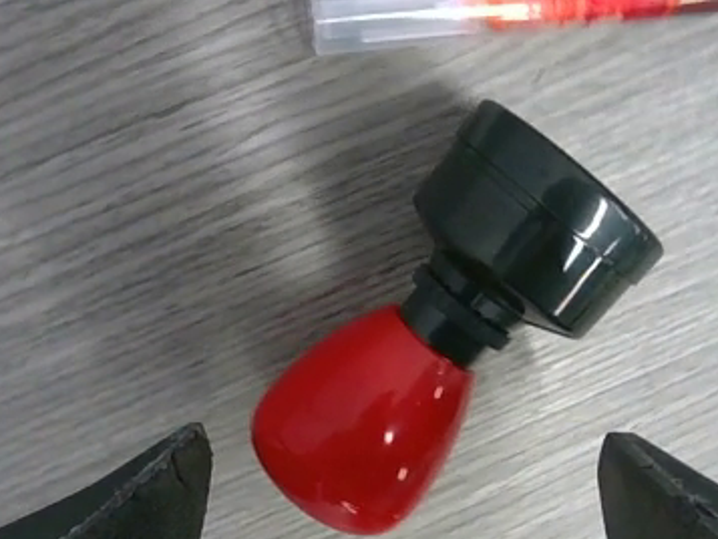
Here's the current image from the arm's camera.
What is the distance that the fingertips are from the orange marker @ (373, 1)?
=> Approx. 7.9 centimetres.
